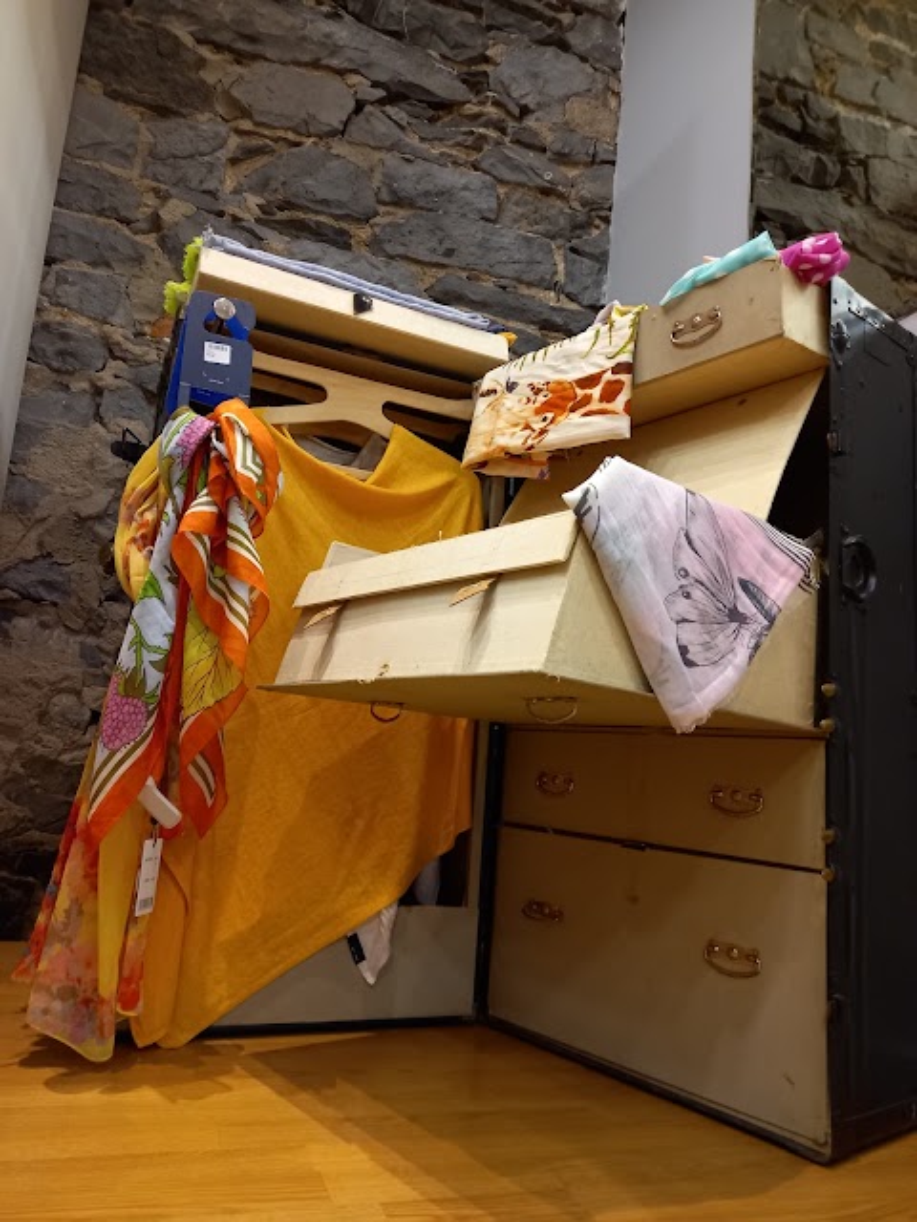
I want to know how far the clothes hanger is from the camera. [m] 2.07 meters
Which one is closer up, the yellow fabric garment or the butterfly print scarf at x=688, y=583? the butterfly print scarf
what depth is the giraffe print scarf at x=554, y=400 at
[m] 1.92 meters
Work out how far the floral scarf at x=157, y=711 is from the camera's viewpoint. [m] 1.69 meters
